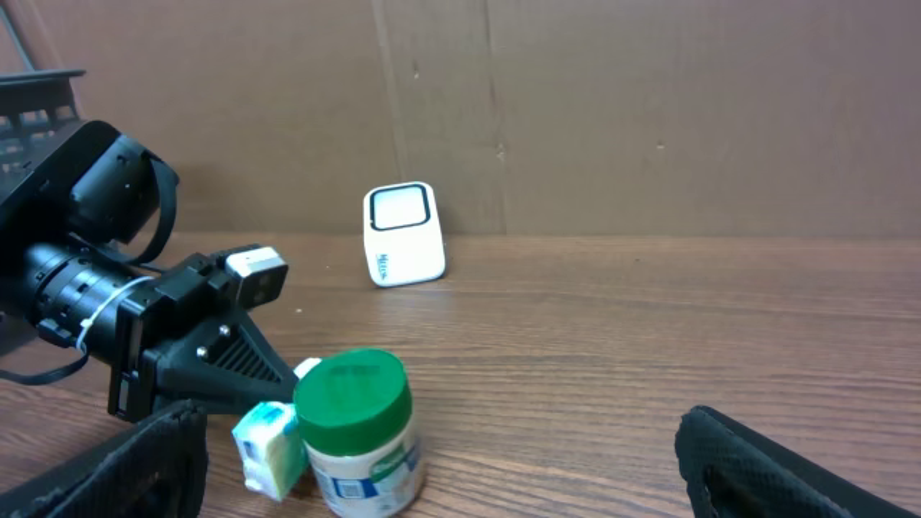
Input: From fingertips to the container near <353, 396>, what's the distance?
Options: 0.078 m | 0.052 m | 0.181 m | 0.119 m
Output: 0.181 m
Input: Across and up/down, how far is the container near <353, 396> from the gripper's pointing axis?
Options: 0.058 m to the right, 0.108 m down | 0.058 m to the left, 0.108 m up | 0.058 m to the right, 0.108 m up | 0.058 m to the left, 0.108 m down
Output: 0.058 m to the left, 0.108 m down
